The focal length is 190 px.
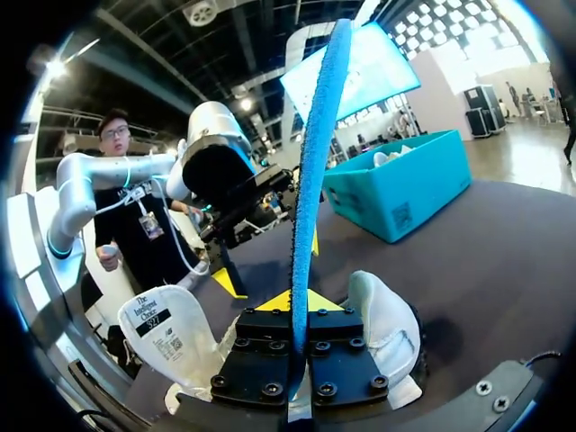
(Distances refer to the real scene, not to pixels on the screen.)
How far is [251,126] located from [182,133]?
2627 millimetres

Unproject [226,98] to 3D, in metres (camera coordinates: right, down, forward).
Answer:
(-2.321, -3.835, 4.682)

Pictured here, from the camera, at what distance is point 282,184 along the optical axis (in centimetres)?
20.4

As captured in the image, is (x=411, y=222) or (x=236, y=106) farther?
(x=236, y=106)

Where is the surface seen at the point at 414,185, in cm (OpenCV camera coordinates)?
(20.7, -6.5, 29.7)

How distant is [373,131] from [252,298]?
7.017 m

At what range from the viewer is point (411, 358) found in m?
0.084

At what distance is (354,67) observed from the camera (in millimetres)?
1037

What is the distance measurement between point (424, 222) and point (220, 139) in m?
0.371

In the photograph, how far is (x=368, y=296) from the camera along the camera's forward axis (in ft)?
0.315

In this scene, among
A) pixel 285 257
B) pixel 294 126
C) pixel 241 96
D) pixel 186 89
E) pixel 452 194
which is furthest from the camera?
pixel 294 126

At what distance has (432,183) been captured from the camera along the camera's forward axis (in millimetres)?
303

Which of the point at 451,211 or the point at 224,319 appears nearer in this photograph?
the point at 451,211

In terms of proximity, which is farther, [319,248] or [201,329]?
[319,248]

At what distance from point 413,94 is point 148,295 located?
6658 millimetres

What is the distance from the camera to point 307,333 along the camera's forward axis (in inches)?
2.85

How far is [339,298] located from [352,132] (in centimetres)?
679.5

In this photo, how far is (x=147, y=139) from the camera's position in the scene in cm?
405.5

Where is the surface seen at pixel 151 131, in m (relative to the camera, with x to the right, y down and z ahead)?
(-4.450, -2.675, 3.869)

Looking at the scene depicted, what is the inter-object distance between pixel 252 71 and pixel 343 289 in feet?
19.816

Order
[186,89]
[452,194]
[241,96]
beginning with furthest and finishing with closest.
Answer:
[241,96]
[186,89]
[452,194]

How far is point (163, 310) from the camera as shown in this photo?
10.6cm

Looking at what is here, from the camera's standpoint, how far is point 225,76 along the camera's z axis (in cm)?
381.1
